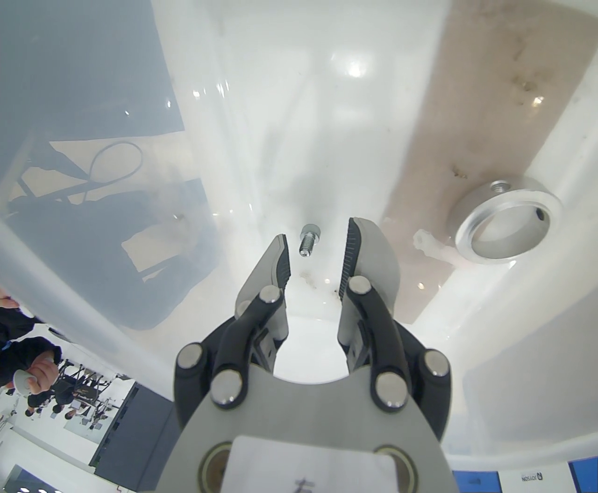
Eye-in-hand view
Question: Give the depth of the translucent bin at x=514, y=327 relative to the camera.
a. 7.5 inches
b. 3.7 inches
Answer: a

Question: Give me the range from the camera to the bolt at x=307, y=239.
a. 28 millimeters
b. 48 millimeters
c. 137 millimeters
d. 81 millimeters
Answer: c

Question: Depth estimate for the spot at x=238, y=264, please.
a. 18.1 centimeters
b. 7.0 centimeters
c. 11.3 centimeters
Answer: a

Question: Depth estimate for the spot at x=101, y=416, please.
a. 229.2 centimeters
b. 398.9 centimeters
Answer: b

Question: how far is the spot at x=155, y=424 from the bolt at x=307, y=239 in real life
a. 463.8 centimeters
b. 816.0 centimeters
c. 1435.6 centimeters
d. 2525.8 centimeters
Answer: a

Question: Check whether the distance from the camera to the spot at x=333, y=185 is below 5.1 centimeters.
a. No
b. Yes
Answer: a

